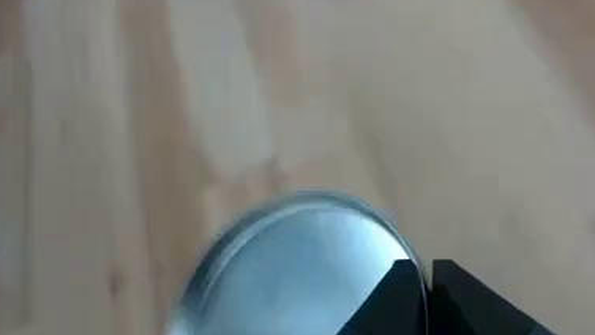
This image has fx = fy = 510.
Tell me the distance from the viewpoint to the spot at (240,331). 123 mm
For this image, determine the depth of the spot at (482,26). 234 mm
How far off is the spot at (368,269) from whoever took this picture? 118 mm
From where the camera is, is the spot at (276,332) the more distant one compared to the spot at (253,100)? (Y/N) N
